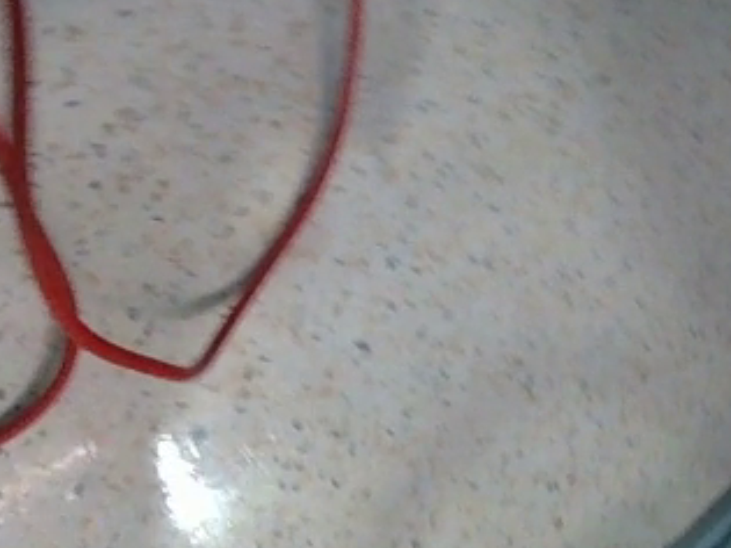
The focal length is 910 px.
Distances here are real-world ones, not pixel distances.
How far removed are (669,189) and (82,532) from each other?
224 mm

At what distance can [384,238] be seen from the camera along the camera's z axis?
0.767ft

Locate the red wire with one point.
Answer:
[22, 200]

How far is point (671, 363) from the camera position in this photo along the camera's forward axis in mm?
334

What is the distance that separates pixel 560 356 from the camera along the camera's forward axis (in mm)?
289

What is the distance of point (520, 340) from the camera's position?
0.906 feet

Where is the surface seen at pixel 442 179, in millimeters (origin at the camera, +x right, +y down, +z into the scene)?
(20, -25, 244)

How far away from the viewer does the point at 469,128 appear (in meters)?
0.25

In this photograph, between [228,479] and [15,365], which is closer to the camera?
[15,365]

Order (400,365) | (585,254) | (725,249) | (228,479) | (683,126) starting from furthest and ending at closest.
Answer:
(725,249)
(683,126)
(585,254)
(400,365)
(228,479)

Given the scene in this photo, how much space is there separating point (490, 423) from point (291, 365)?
0.08 metres

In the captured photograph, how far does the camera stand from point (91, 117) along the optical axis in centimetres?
18.0

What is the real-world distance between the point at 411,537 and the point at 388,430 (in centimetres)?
3.6

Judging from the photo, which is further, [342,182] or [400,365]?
[400,365]

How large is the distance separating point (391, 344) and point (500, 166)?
61 mm

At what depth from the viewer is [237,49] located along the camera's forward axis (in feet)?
0.65

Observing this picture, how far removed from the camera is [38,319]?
17.8cm

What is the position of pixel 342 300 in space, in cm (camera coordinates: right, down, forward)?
(-0.6, 0.7, 22.8)
